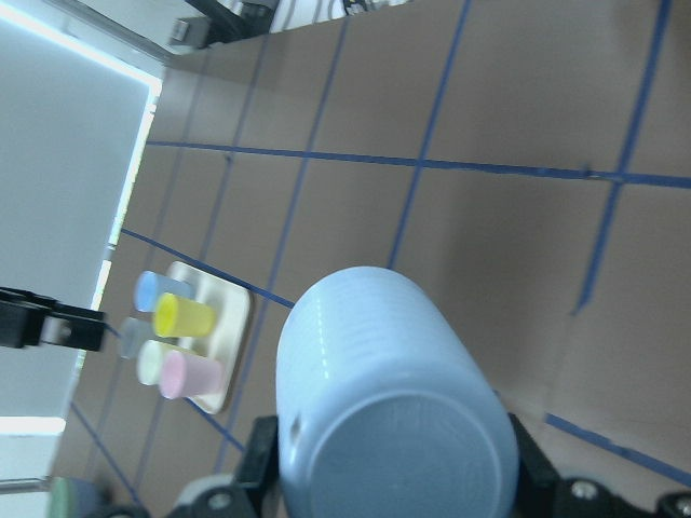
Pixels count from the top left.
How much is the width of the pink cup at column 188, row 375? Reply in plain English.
Measured across, the pink cup at column 188, row 375 comes to 64 mm.

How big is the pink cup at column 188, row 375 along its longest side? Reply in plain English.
In the real world, the longest dimension of the pink cup at column 188, row 375 is about 97 mm.

